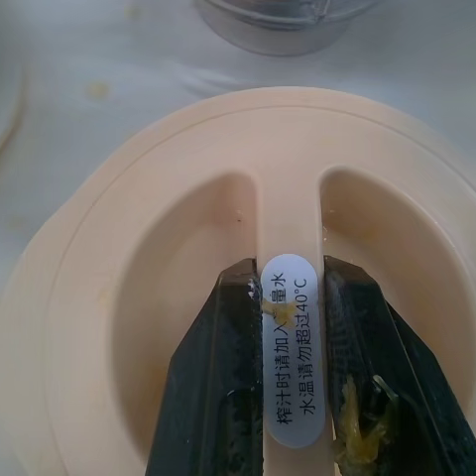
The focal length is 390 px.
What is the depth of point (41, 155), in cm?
13.3
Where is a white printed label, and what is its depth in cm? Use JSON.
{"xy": [292, 336], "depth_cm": 8.5}
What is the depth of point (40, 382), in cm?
9.5
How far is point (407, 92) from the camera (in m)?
0.149
